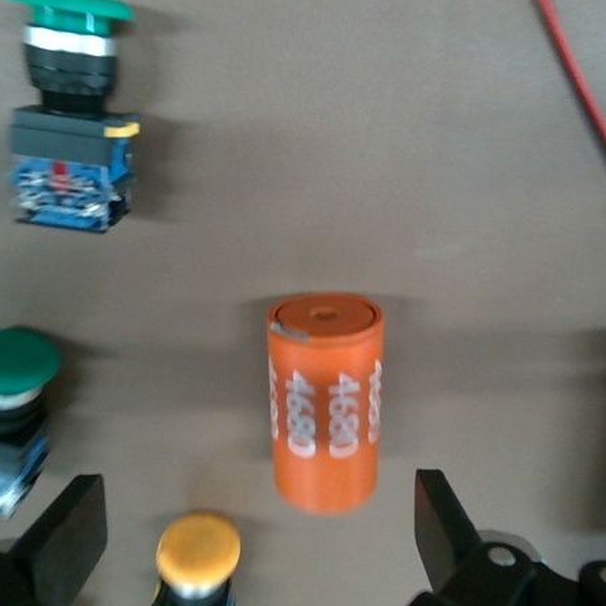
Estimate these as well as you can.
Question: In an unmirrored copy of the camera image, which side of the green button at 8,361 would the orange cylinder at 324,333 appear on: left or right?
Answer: right

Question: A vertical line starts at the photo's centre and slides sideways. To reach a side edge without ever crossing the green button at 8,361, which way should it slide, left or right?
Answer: right

